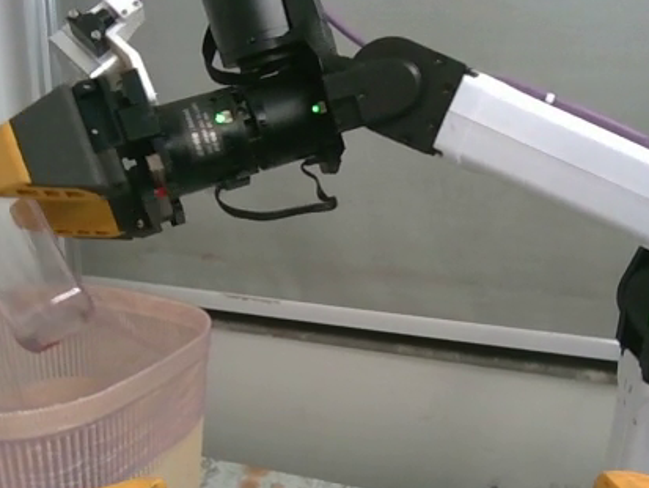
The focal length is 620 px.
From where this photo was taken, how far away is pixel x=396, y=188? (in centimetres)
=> About 83.2 cm.
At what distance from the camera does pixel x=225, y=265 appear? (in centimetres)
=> About 93.6 cm.
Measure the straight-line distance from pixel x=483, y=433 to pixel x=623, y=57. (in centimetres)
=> About 54.7 cm.
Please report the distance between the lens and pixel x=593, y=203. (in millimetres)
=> About 373 mm.
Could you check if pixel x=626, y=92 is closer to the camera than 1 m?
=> Yes.
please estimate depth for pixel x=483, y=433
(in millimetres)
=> About 897 mm.
